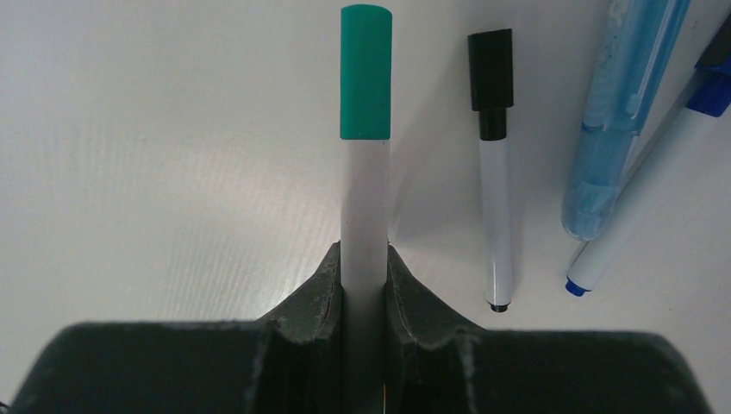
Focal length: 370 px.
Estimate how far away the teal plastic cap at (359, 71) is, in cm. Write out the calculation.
True size: about 1.1 cm
Edges: (340, 71), (390, 72)
Size in pixels = sqrt((390 - 340)^2 + (72 - 71)^2) = 50 px
Depth = focal length * true size / size in pixels = 370 * 1.1 / 50 = 8.1 cm
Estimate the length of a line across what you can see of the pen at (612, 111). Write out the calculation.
True size: about 1.7 cm
Edges: (586, 102), (644, 123)
Size in pixels = sqrt((644 - 586)^2 + (123 - 102)^2) = 62 px
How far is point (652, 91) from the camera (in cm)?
9.5
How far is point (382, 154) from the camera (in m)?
0.090
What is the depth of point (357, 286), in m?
0.095
